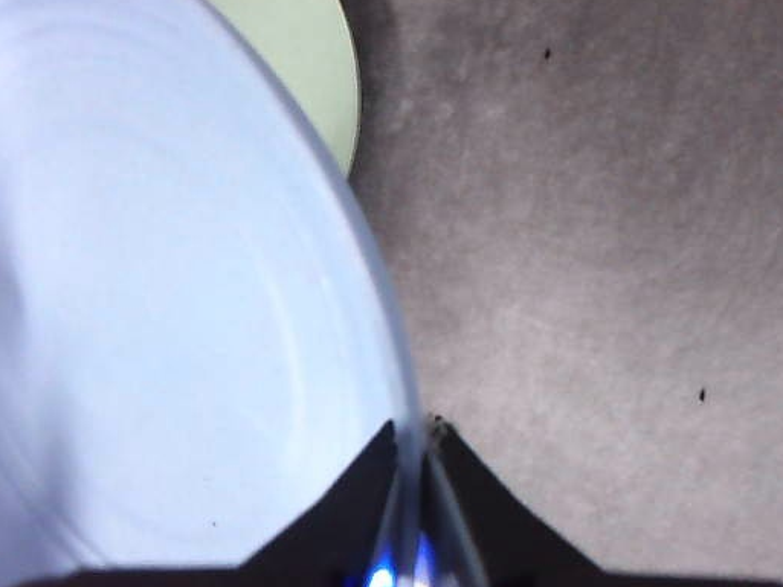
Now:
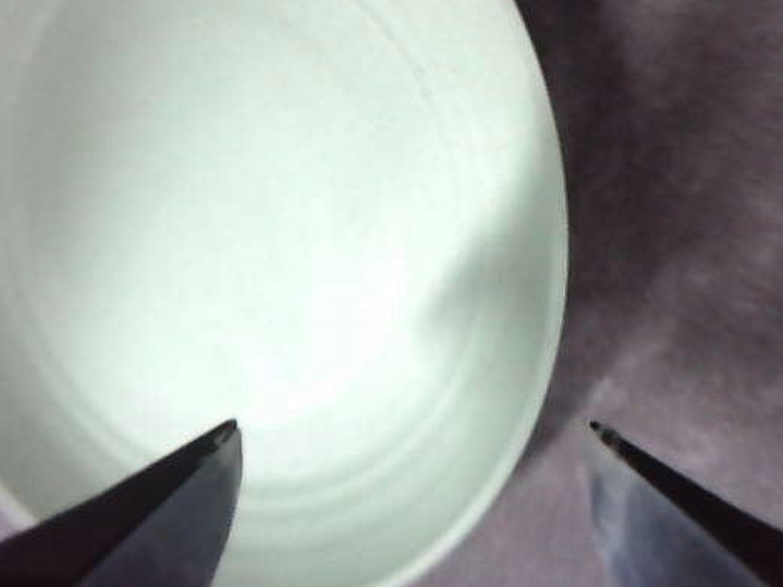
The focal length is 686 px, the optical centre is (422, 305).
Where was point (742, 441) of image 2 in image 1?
[460, 98]
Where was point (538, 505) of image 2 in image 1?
[398, 174]
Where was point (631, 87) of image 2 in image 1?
out of view
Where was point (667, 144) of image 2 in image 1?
out of view
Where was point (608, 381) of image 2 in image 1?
[405, 99]
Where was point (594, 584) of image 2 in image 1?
[431, 201]
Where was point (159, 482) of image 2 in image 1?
on the gripper
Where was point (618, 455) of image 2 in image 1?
on the gripper
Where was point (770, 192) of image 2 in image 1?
out of view
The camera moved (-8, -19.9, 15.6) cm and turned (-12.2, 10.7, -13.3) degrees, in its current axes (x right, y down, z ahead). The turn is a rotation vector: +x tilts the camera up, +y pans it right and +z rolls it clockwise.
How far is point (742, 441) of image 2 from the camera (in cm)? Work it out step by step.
Same point in image 1: (460, 98)
Lens distortion: small
Without the rotation = (460, 98) rotated by (12.2, -10.7, 13.3) degrees = (399, -73)
Shift in y = -73 - 441 = -514 px
Pixels from centre = -73 - 305 = -378 px
Depth = (focal length * move down - pixels from centre * move ahead) / shift = (686 * (-19.9) - (-378) * 15.6) / (-514) = (-13651.4 - (-5896.8)) / (-514) = -7754.6 / (-514) = 15.1 cm
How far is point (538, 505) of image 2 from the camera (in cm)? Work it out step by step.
Same point in image 1: (398, 174)
Lens distortion: small
Without the rotation = (398, 174) rotated by (12.2, -10.7, 13.3) degrees = (314, -8)
Shift in y = -8 - 505 = -513 px
Pixels from centre = -8 - 305 = -313 px
Depth = (focal length * move down - pixels from centre * move ahead) / shift = (686 * (-19.9) - (-313) * 15.6) / (-513) = (-13651.4 - (-4882.8)) / (-513) = -8768.6 / (-513) = 17.1 cm
